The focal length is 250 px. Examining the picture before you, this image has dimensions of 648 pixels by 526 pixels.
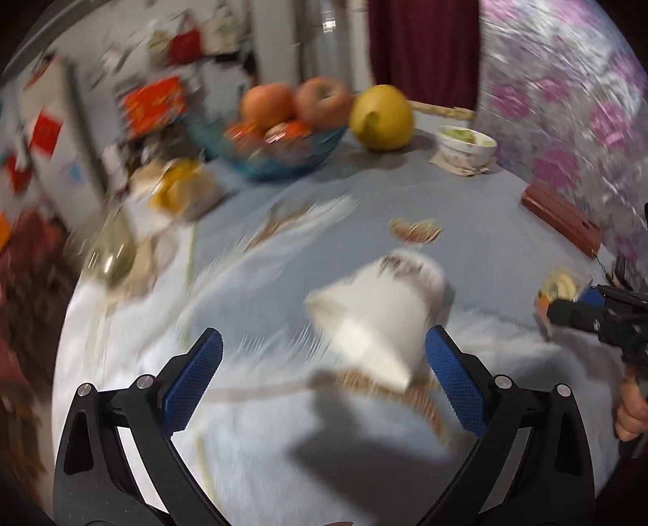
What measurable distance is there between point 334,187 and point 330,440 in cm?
29.9

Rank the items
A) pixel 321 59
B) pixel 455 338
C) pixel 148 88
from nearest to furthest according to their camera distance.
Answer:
pixel 455 338
pixel 148 88
pixel 321 59

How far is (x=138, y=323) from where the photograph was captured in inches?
7.40

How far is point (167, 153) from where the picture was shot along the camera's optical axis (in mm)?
1419

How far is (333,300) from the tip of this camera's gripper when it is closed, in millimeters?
23

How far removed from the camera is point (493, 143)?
333mm

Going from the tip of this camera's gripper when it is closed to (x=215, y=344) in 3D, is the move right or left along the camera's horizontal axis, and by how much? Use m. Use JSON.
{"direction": "left", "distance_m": 0.049}

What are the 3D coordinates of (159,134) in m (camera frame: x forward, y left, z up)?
(1.337, 1.191, 0.906)

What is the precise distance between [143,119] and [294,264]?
1.885m

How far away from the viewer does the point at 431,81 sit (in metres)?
0.596

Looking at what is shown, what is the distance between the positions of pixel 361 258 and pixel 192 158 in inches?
78.19

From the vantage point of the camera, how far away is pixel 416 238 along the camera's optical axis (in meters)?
0.252

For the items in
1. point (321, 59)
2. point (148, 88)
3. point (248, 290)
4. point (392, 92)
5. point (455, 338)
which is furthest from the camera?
point (321, 59)

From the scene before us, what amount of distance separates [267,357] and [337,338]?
52 millimetres

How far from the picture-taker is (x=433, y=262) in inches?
8.83

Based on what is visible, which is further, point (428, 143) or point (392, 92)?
point (428, 143)

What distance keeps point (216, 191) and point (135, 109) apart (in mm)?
1709

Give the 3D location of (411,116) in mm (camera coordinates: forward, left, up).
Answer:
(387, -161, 265)

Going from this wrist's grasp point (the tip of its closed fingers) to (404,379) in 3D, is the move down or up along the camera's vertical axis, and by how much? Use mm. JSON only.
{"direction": "down", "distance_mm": 41}

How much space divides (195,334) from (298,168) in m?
0.279

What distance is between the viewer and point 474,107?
1.581 ft

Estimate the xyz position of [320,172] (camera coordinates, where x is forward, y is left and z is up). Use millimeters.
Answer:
(376, 7, 137)

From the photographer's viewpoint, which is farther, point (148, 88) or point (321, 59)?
point (321, 59)

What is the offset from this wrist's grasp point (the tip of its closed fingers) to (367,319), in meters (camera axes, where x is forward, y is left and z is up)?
(0.001, -0.024, 0.002)

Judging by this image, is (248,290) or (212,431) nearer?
(212,431)

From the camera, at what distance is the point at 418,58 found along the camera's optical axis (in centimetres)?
58.3

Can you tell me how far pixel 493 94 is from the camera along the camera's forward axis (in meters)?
0.406
